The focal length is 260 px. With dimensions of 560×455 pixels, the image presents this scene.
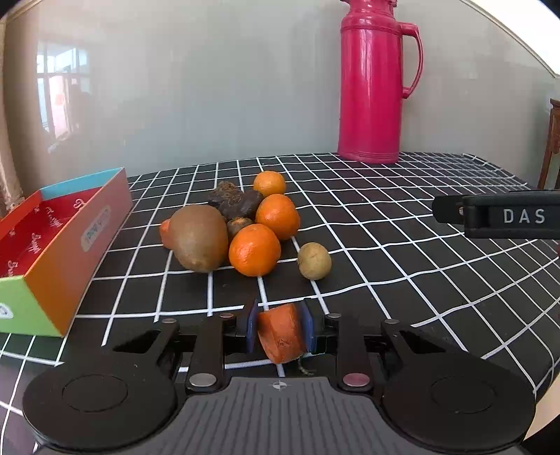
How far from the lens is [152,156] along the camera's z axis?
48.9 cm

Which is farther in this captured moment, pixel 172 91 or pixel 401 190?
pixel 172 91

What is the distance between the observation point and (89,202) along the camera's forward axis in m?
0.20

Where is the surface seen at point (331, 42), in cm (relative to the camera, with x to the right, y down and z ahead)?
(11.2, -43.4, 44.0)

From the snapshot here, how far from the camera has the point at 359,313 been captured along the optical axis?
6.69 inches

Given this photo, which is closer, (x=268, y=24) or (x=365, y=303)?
(x=365, y=303)

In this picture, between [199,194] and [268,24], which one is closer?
[199,194]

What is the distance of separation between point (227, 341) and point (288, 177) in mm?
339

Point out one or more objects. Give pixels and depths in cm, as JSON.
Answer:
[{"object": "open colourful box", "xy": [67, 242], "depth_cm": 15.9}, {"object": "orange carrot chunk", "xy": [282, 334], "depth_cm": 11.8}, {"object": "checked tablecloth", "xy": [403, 280], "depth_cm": 19.7}, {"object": "mandarin", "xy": [254, 249], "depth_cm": 19.0}, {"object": "small round brownish fruit", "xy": [314, 261], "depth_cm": 18.9}, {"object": "large brown kiwi-like fruit", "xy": [200, 238], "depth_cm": 18.9}]

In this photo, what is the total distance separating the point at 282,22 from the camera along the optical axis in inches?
15.77

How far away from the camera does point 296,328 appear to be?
120 mm

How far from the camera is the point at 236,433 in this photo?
4.2 centimetres

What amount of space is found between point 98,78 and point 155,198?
0.34 m

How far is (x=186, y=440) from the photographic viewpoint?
1.50 inches

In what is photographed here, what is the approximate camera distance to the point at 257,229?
0.652ft

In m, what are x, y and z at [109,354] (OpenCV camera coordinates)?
(-0.053, 0.035, 0.062)

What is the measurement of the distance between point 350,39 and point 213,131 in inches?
13.38

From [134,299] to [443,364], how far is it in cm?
20.4
